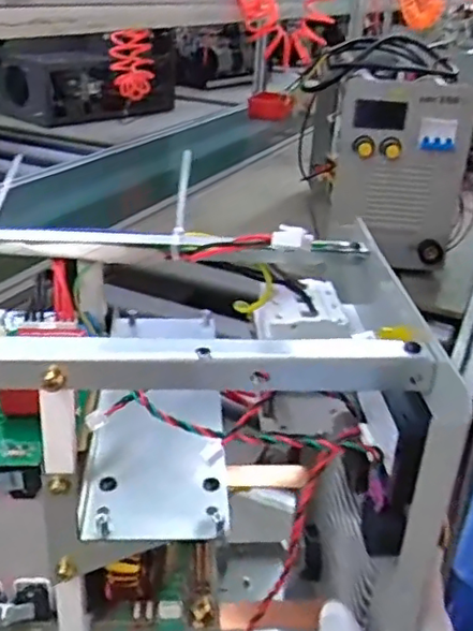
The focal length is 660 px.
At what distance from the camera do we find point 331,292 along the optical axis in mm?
389

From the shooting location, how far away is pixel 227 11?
1457 millimetres

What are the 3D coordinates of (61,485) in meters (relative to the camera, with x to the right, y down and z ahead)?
(-0.074, 0.072, 0.287)

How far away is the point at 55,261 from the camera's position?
35.7cm

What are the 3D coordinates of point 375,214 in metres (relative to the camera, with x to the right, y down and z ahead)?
(0.224, -0.163, 1.050)

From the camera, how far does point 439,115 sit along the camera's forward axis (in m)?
1.008

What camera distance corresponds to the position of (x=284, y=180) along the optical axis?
5.147ft

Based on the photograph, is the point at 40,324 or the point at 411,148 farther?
the point at 411,148

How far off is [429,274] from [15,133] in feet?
4.658

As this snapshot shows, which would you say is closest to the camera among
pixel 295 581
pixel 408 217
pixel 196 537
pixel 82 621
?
pixel 196 537

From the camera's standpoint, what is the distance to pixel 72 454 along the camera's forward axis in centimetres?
28.2

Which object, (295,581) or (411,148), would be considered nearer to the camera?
(295,581)

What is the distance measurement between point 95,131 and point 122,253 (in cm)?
173.5

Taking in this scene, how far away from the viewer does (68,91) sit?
2.136m

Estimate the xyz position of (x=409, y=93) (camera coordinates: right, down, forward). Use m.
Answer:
(0.264, -0.339, 0.991)

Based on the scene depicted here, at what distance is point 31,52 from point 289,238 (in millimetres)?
1955

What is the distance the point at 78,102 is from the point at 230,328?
6.493 feet

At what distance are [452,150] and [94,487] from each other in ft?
2.898

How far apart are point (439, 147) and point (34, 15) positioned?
630 millimetres

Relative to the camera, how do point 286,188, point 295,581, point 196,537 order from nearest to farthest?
point 196,537 < point 295,581 < point 286,188

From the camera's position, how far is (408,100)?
989 mm

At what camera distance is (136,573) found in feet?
1.098

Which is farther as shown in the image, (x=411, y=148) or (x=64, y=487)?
(x=411, y=148)
